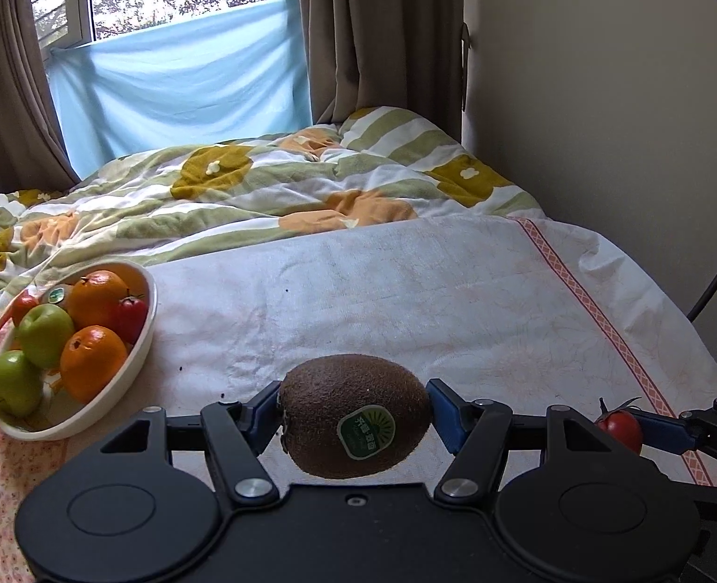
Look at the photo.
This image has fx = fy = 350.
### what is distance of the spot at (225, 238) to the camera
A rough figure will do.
67 centimetres.

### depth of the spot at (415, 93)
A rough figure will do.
123 centimetres.

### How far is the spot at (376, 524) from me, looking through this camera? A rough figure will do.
5 centimetres.

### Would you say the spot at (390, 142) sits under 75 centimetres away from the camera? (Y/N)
N.

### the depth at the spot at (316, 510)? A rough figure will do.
5 centimetres.

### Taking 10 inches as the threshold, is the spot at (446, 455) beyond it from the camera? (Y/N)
N.

